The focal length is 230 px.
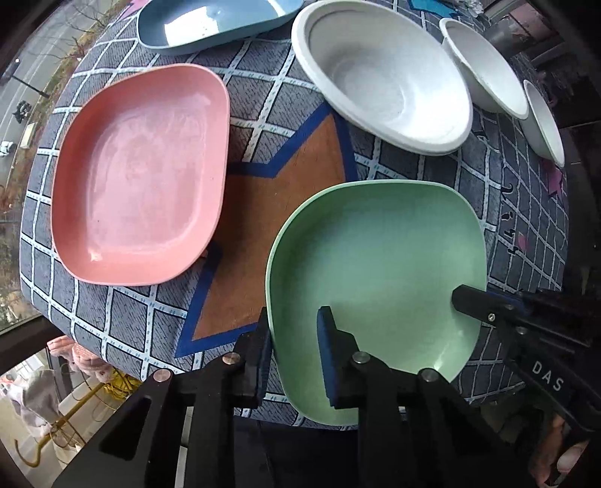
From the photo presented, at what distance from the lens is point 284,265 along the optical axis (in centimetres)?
12.2

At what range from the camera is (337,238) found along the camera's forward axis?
0.129 metres

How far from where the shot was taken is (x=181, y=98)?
0.363ft

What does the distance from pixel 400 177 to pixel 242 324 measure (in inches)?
5.62

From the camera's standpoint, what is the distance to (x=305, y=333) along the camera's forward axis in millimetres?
126

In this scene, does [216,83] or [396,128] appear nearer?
[216,83]

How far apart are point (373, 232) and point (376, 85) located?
116 mm

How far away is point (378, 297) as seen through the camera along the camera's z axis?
136mm

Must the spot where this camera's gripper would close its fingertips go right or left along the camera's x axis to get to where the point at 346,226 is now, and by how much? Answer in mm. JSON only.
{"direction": "right", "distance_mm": 29}

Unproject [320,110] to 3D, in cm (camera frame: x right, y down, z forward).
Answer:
(1.7, -9.5, 12.9)

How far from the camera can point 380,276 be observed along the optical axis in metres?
0.135

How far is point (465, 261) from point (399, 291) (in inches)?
2.14

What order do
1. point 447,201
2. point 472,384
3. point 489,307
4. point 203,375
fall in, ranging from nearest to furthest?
point 203,375, point 489,307, point 447,201, point 472,384

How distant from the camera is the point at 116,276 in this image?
112 mm

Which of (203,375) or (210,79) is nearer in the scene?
(203,375)

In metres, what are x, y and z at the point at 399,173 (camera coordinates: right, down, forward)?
(0.072, -0.057, 0.140)

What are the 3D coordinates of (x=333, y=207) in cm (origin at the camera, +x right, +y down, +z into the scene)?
(2.0, -2.6, 11.9)

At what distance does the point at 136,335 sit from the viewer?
0.414 feet

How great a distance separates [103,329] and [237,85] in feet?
0.655

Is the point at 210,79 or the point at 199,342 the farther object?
the point at 199,342

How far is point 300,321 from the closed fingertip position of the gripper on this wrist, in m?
0.006

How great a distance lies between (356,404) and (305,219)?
88 millimetres

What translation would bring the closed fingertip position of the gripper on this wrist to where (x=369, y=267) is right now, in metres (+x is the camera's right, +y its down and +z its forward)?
(0.045, -0.028, 0.004)

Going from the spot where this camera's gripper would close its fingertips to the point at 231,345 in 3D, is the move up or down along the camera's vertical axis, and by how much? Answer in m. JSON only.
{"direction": "down", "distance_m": 0.022}

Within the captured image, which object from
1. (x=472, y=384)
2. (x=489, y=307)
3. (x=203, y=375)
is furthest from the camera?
(x=472, y=384)

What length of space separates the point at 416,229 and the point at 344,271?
0.053m

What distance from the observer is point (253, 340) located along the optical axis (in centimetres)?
8.9
